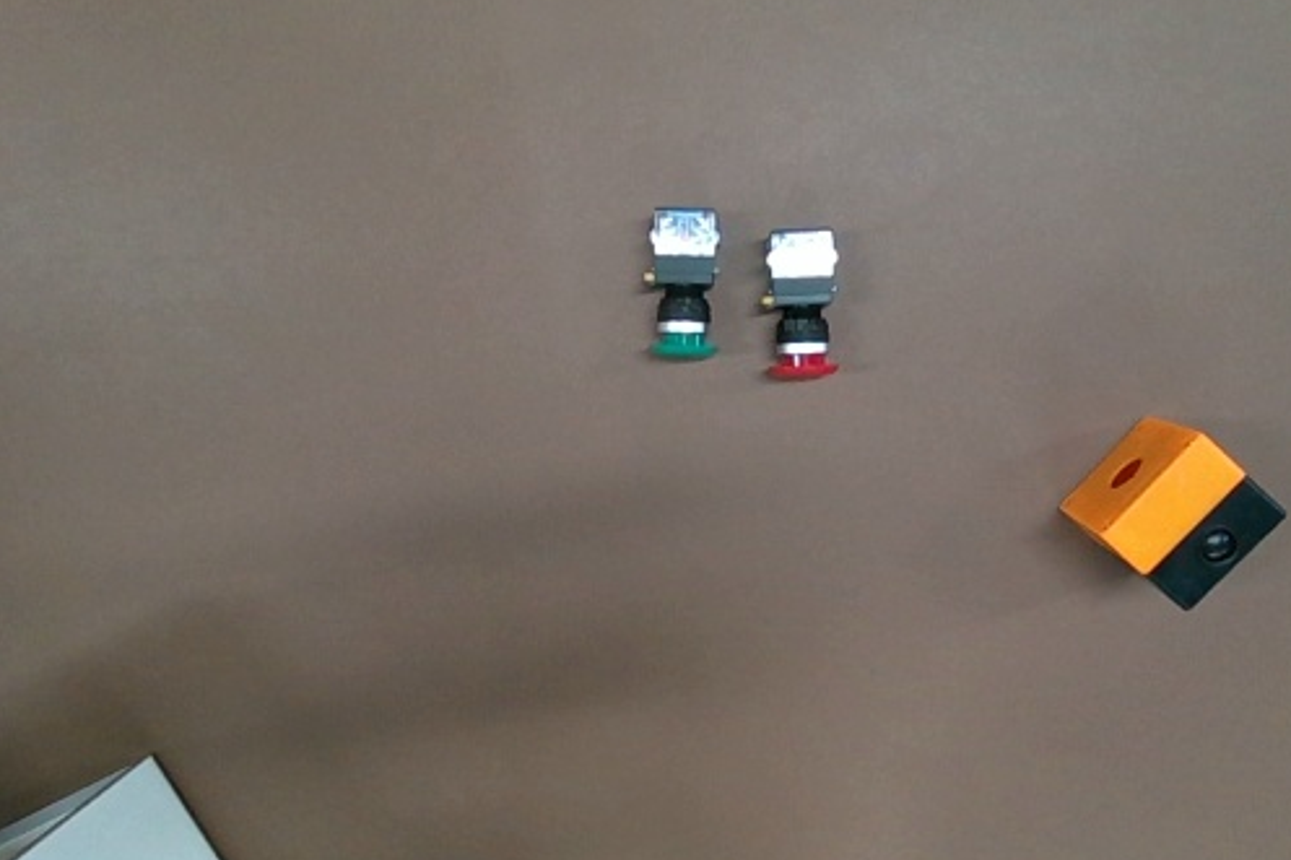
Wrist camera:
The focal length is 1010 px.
Can I get the width of the orange block? Roughly is fine. Tell me briefly. Answer: That'd be about 7cm.
What distance is the orange block from the camera at? Roughly is fine. Tell me briefly. Answer: About 51cm.
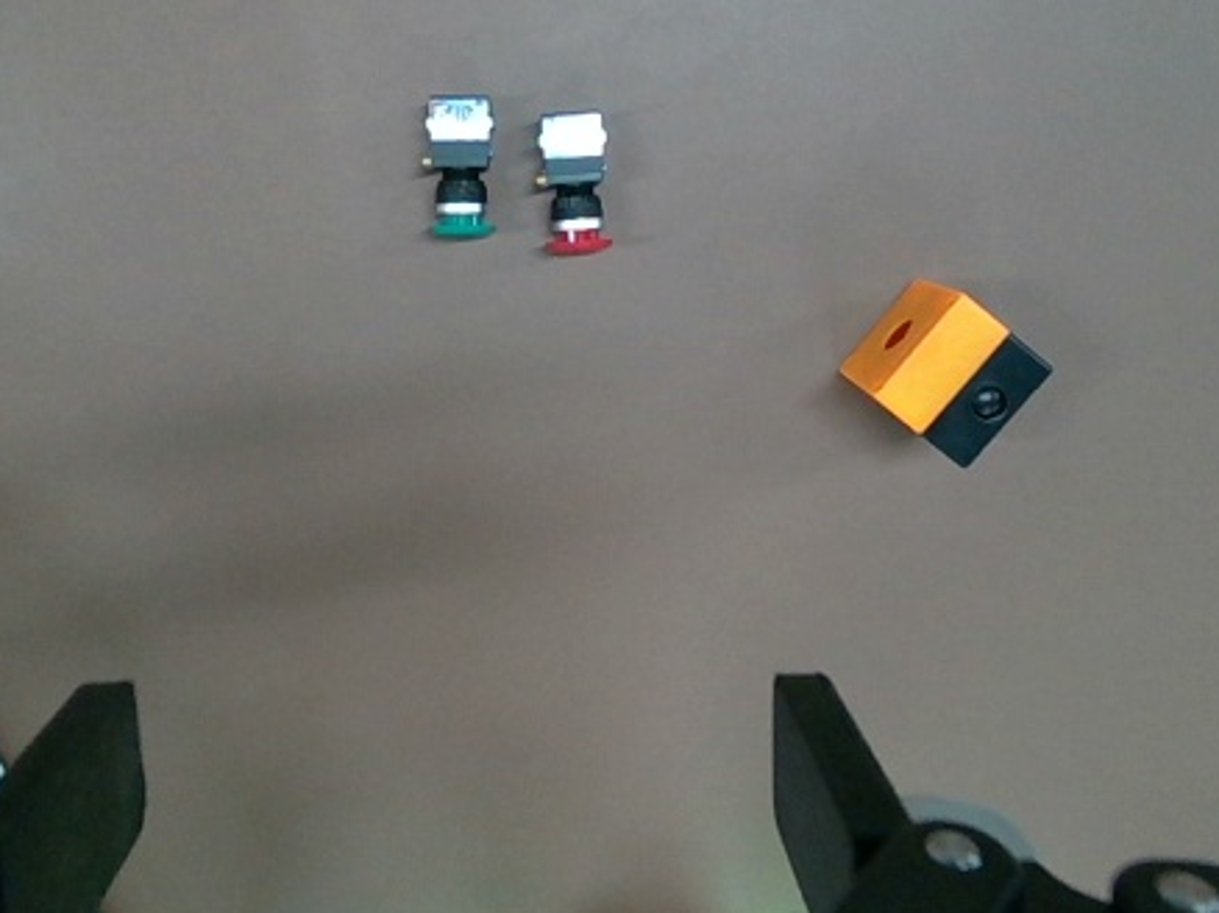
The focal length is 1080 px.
What distance is the orange block from the camera at? Roughly is fine. Tell me briefly. Answer: About 56cm.
